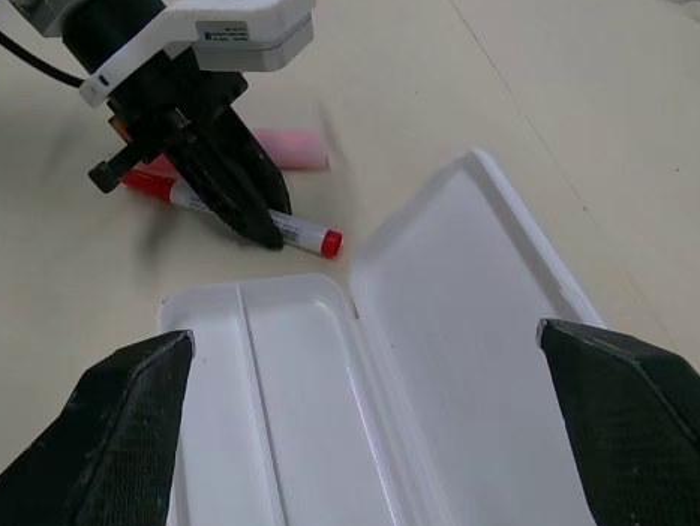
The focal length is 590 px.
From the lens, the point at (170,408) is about 9 cm away.
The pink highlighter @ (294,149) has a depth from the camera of 35 cm.
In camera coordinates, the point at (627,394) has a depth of 8 cm.
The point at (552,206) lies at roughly 36 cm from the camera.
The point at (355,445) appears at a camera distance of 23 cm.
